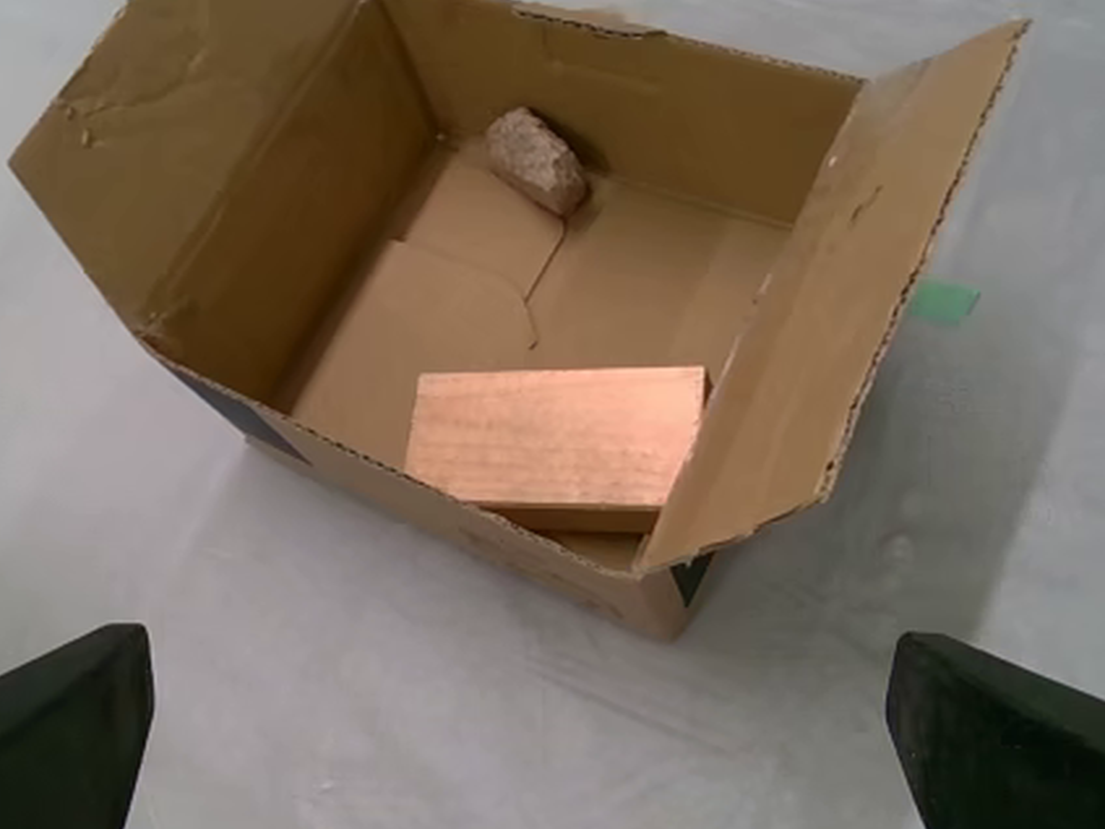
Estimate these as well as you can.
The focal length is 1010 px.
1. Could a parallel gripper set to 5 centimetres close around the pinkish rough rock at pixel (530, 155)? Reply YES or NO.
YES
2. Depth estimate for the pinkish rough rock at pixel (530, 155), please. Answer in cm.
Estimated at 48.3 centimetres.
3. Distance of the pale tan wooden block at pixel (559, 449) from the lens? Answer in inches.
Its depth is about 16.4 inches.
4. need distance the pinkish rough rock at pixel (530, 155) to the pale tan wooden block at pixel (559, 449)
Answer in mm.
I get 160 millimetres.
